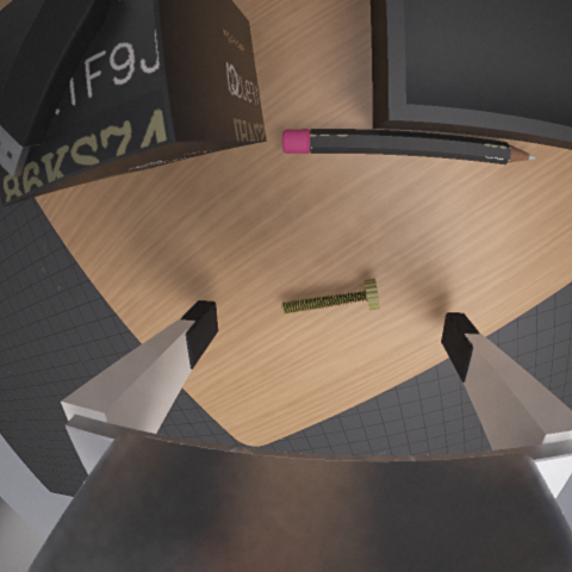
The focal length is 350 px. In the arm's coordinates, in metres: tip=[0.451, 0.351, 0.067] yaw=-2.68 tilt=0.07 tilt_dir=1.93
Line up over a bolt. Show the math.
Bolt: pixel (334, 300)
Going straight down, the gripper lands at: (331, 309)
Offset right in the image: about 0.001 m
Offset up in the image: about 0.009 m
Image right, in the arm's axes = (cos(yaw), sin(yaw)) = (cos(-2.68), sin(-2.68)) = (-0.895, -0.445)
Image up, in the arm's axes = (-sin(yaw), cos(yaw)) = (0.445, -0.895)
Move = offset right * image right + offset up * image up = 0.001 * (-0.895, -0.445) + 0.009 * (0.445, -0.895) = (0.003, -0.008) m
Goal = tip + move = (0.451, 0.351) + (0.003, -0.008) = (0.454, 0.343) m
Length of the move = sqrt(0.003^2 + (-0.008)^2) = 0.009 m
Lined up before moving (within 0.02 m)? 0.009 < 0.02, so yes
